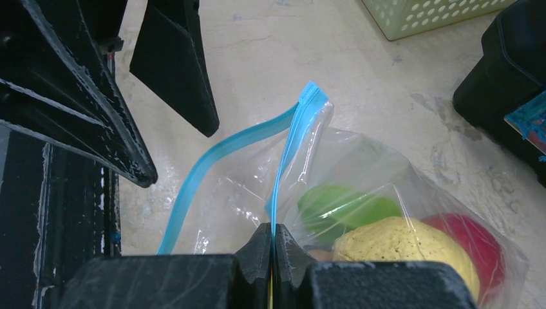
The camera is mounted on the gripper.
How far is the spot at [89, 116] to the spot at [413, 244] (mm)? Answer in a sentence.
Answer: The actual distance between the spot at [89, 116] and the spot at [413, 244] is close to 186 millimeters.
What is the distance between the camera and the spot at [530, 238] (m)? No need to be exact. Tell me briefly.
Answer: The spot at [530, 238] is at a depth of 0.28 meters.
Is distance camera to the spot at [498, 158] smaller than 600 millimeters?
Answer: yep
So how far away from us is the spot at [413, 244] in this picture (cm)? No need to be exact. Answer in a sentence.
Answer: The distance from the camera to the spot at [413, 244] is 17 centimeters.
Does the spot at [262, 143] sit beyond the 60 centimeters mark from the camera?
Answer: nope
